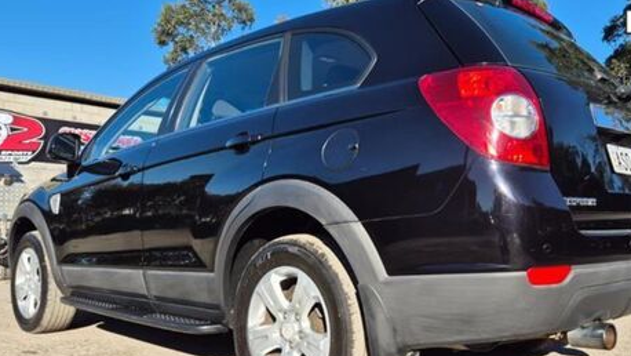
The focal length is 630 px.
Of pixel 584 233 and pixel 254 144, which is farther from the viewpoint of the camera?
pixel 254 144

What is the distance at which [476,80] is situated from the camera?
91.0 inches

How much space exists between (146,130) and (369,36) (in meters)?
1.93

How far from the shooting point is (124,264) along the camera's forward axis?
3.78m

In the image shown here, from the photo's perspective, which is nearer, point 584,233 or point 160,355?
point 584,233

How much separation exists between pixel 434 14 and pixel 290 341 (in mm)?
1493

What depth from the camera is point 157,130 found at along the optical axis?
3.90m

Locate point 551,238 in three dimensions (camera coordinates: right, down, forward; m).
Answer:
(0.82, 0.21, 2.13)

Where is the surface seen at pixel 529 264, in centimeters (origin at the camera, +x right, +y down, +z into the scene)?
(73, 29, 209)

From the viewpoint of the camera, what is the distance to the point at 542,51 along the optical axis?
2.67m

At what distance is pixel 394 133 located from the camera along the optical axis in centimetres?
238

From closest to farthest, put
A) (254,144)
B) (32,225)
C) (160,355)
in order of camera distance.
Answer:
(254,144)
(160,355)
(32,225)

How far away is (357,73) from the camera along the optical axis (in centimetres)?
272

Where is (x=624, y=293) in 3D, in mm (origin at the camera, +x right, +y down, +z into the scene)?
(1213, 450, 2370)

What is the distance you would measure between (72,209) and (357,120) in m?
2.61

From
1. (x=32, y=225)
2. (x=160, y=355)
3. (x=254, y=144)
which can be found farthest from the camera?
(x=32, y=225)

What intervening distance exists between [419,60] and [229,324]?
154cm

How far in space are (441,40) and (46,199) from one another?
134 inches

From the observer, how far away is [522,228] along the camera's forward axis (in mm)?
2097

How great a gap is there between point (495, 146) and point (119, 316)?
7.97ft

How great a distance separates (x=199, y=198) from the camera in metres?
3.19

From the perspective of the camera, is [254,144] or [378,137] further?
[254,144]

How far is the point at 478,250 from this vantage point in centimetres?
213
